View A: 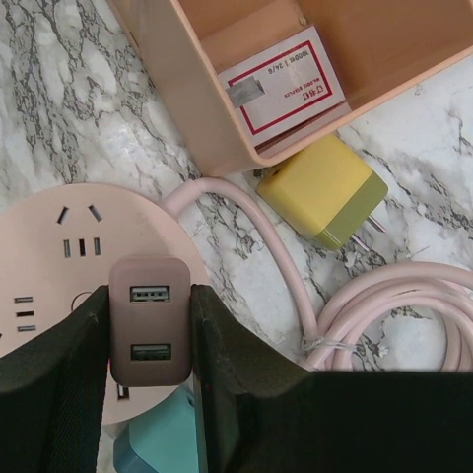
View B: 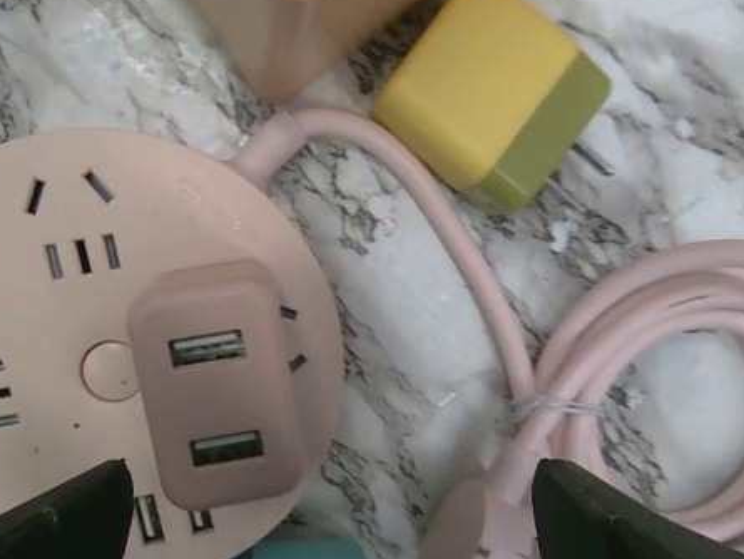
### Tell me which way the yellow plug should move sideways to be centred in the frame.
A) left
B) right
A

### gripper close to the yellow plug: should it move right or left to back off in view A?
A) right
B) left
B

